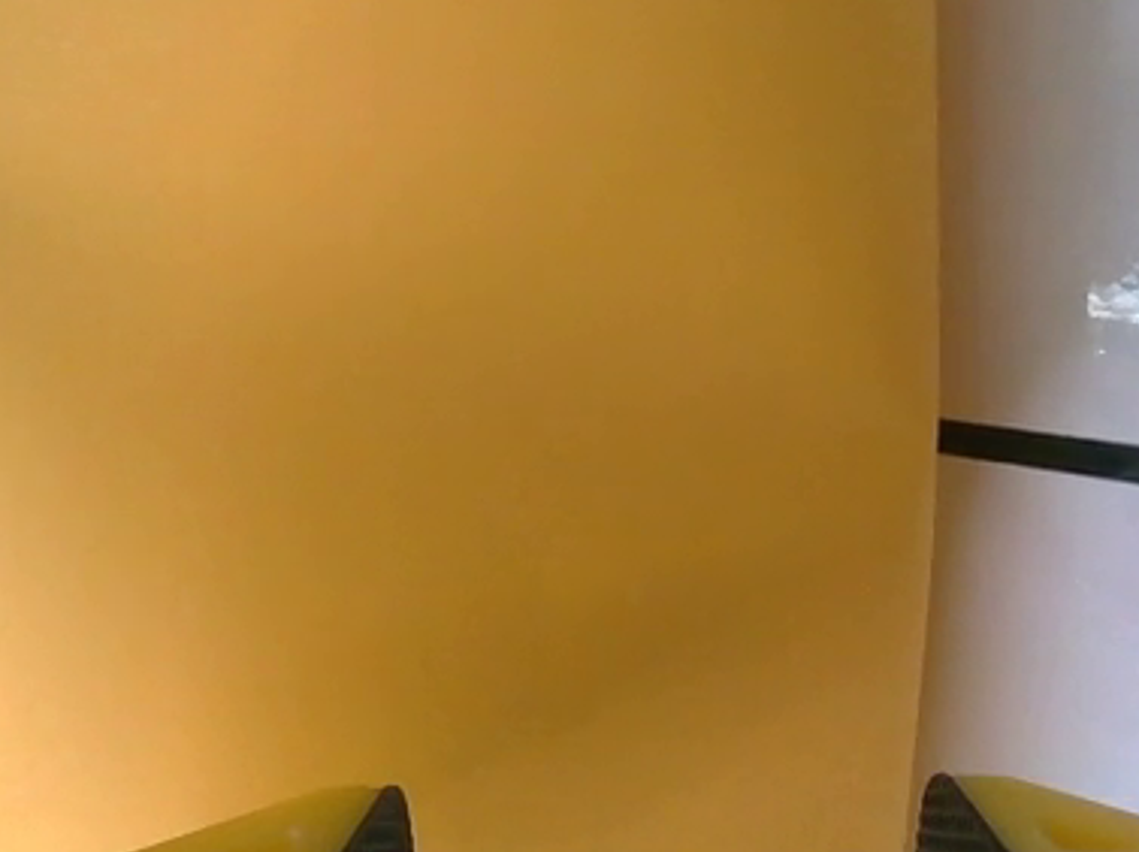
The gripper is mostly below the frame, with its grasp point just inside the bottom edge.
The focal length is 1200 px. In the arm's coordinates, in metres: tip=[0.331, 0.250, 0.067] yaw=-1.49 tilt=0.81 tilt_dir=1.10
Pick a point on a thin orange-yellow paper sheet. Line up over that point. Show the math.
Thin orange-yellow paper sheet: at (333, 119)
Where the gripper would land: (861, 744)
Gap right in the picture: about -0.019 m
Gap up in the picture: about 0.057 m
Picture right, in the arm's axes = (cos(yaw), sin(yaw)) = (cos(-1.49), sin(-1.49)) = (0.081, -0.997)
Picture up, in the arm's axes = (-sin(yaw), cos(yaw)) = (0.997, 0.081)
Move = gap right * picture right + gap up * picture up = -0.019 * (0.081, -0.997) + 0.057 * (0.997, 0.081) = (0.055, 0.024) m
New position = tip + move = (0.331, 0.250) + (0.055, 0.024) = (0.386, 0.274) m
Distance to move = sqrt(0.055^2 + 0.024^2) = 0.060 m
Lined up before moving (within 0.02 m)? 0.060 >= 0.02, so no
